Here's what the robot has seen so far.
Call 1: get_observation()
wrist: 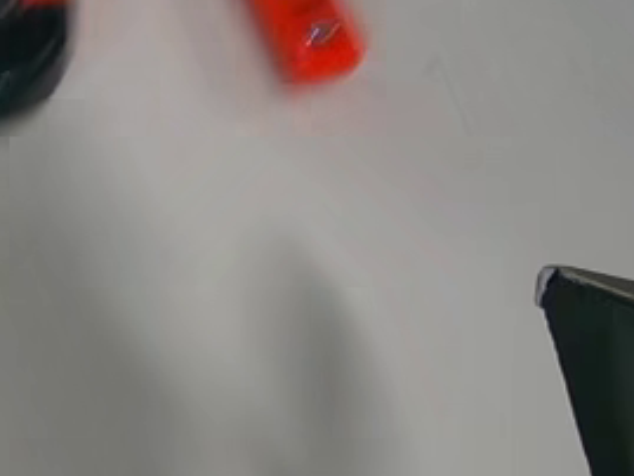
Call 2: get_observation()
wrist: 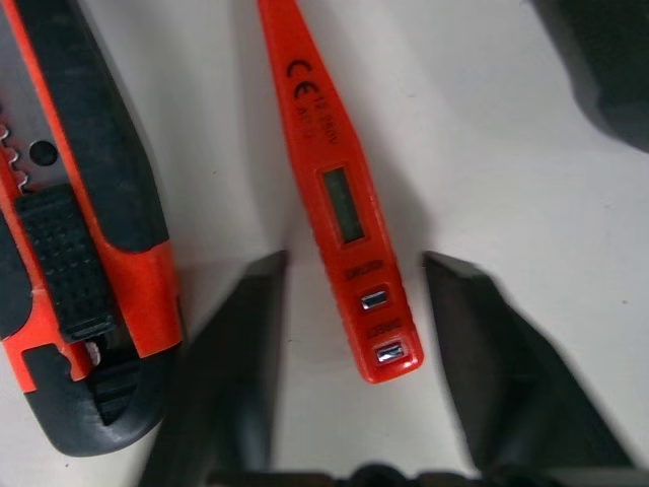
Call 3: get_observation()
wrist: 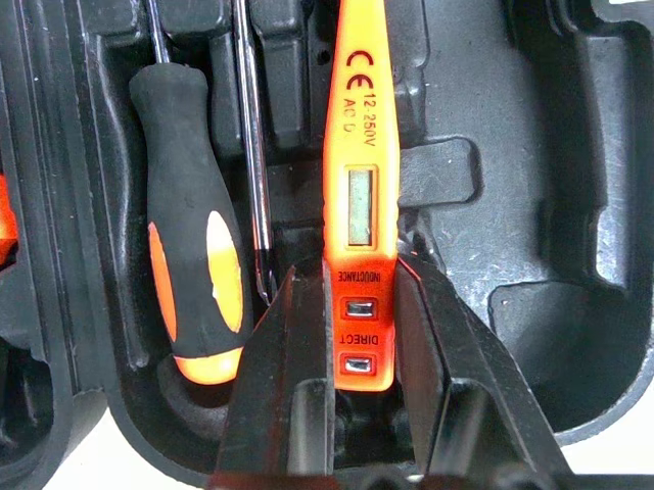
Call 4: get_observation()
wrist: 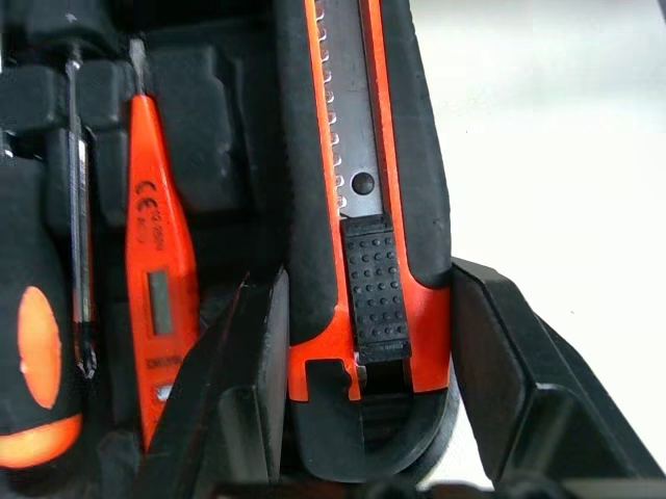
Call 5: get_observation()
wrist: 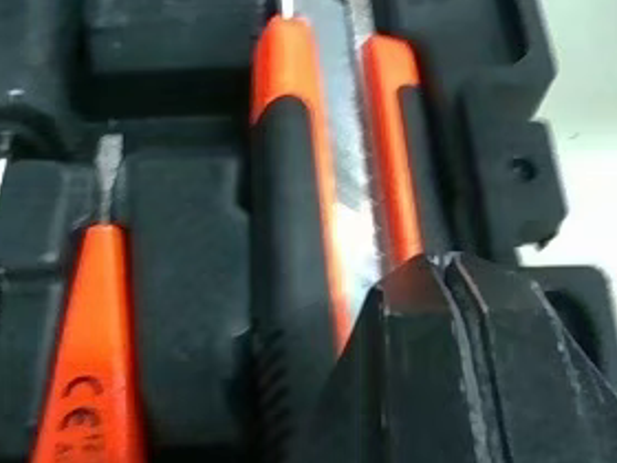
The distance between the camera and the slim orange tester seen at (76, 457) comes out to 0.126 metres.
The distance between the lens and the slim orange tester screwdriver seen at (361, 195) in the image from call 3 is 0.090 metres.
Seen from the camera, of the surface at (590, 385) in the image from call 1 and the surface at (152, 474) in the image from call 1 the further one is the surface at (152, 474) in the image from call 1.
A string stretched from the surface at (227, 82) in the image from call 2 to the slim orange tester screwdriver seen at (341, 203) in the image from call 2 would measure 0.039 metres.
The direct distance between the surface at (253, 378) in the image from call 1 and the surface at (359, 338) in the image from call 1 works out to 0.022 metres.
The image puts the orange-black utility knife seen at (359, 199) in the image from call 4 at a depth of 0.102 metres.
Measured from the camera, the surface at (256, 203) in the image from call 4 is 0.125 metres away.
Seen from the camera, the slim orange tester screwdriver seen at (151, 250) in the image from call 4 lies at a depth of 0.111 metres.
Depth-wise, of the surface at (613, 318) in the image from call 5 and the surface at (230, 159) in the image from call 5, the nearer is the surface at (613, 318) in the image from call 5.
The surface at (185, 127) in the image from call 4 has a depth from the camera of 0.117 metres.
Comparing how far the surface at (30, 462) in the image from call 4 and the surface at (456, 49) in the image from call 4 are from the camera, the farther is the surface at (456, 49) in the image from call 4.
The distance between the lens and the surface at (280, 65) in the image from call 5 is 0.153 metres.
